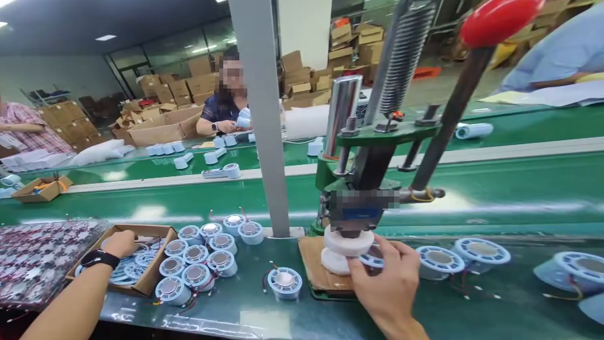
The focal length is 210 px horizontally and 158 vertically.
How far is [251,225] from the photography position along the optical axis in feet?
1.538

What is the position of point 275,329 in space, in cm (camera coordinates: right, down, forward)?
(-3.3, 35.0, 32.0)

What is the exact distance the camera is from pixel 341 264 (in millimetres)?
402

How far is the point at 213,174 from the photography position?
76.2cm

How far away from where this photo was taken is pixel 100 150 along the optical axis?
1069 mm

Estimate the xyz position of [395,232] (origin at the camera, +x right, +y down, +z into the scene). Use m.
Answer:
(0.193, 0.187, 0.555)

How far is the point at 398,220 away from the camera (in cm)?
60.6

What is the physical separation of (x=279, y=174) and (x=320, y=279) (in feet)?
0.851

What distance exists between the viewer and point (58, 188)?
69.1 cm

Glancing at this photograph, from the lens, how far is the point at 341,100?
0.303m

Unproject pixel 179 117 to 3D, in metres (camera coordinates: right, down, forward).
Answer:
(-0.995, -0.617, 1.646)

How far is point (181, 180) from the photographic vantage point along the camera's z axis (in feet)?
2.584

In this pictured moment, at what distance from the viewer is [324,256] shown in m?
0.412
